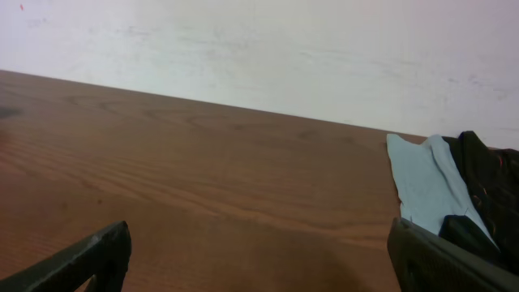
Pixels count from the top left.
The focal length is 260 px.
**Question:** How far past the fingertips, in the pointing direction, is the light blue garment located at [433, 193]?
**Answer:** 0.265 meters

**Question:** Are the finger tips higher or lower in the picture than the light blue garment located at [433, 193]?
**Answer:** lower

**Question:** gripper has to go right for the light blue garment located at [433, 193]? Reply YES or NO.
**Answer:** YES

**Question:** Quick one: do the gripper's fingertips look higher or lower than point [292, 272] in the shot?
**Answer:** higher

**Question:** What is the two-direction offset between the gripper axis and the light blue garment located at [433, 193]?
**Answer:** right: 0.270 meters; down: 0.164 meters

